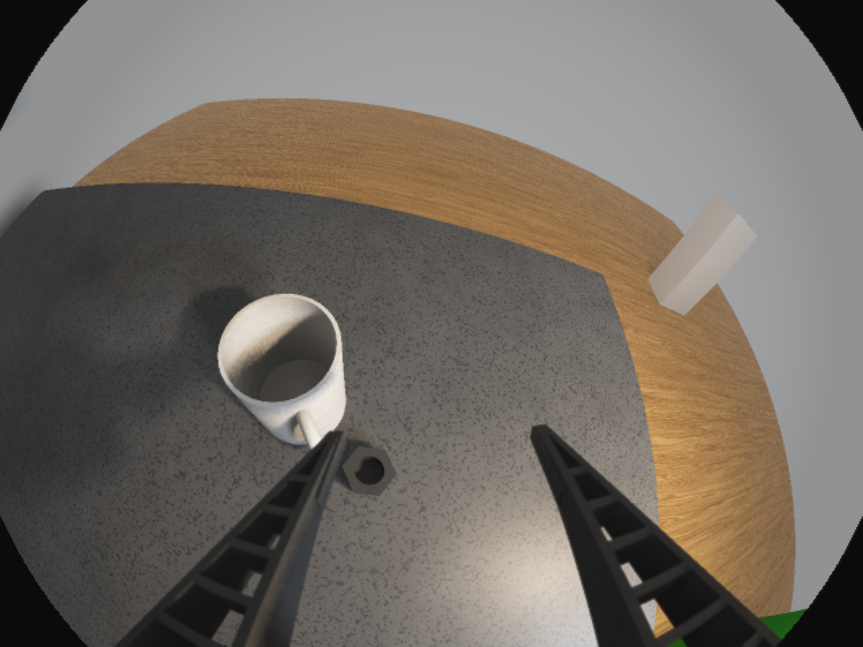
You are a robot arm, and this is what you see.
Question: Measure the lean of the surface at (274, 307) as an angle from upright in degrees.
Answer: Around 0°.

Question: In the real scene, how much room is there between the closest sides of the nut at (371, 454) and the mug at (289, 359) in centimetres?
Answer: Around 1.1 cm.

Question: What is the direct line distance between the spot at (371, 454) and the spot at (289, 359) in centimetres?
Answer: Around 12.4 cm.

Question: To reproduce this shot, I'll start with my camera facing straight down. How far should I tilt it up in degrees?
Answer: Around 39°.

